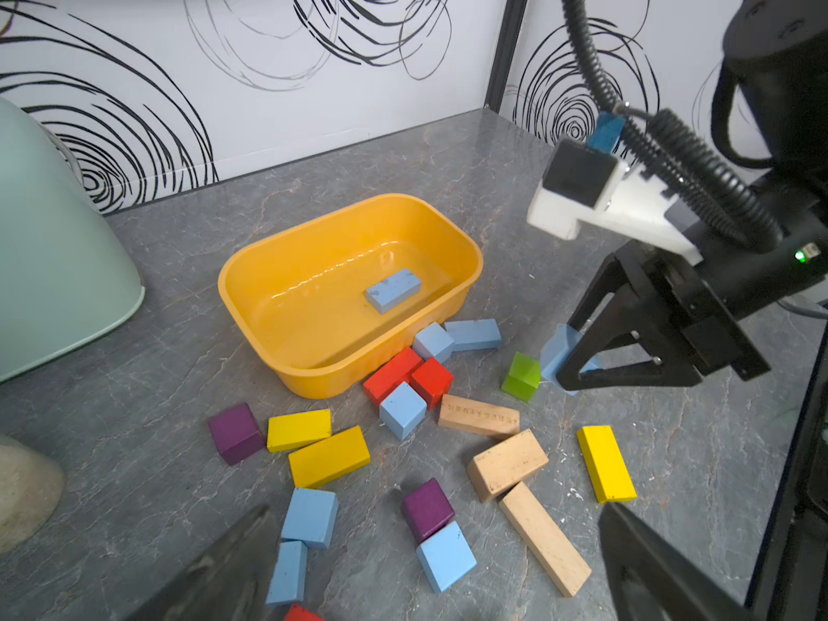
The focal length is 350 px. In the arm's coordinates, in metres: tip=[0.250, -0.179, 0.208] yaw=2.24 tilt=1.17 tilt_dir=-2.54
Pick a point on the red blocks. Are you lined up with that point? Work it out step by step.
Red blocks: at (432, 380)
Where the gripper would land if lowered straight down: (391, 579)
Offset right in the picture: about 0.024 m
Offset up in the picture: about 0.139 m
Picture right, in the arm's axes = (cos(yaw), sin(yaw)) = (cos(2.24), sin(2.24)) = (-0.620, 0.784)
Picture up, in the arm's axes = (-sin(yaw), cos(yaw)) = (-0.784, -0.620)
Move = offset right * picture right + offset up * picture up = 0.024 * (-0.620, 0.784) + 0.139 * (-0.784, -0.620) = (-0.124, -0.067) m
Goal = tip + move = (0.250, -0.179) + (-0.124, -0.067) = (0.126, -0.246) m
Length of the move = sqrt((-0.124)^2 + (-0.067)^2) = 0.141 m
Lined up (within 0.02 m)? 0.141 >= 0.02, so no
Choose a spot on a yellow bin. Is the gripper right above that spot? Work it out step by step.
Yellow bin: at (245, 268)
Where the gripper would land if lowered straight down: (391, 579)
Offset right in the picture: about -0.164 m
Offset up in the picture: about 0.226 m
Picture right, in the arm's axes = (cos(yaw), sin(yaw)) = (cos(2.24), sin(2.24)) = (-0.620, 0.784)
Picture up, in the arm's axes = (-sin(yaw), cos(yaw)) = (-0.784, -0.620)
Move = offset right * picture right + offset up * picture up = -0.164 * (-0.620, 0.784) + 0.226 * (-0.784, -0.620) = (-0.076, -0.269) m
Goal = tip + move = (0.250, -0.179) + (-0.076, -0.269) = (0.174, -0.448) m
Length of the move = sqrt((-0.076)^2 + (-0.269)^2) = 0.280 m
Lined up (within 0.02 m)? 0.280 >= 0.02, so no
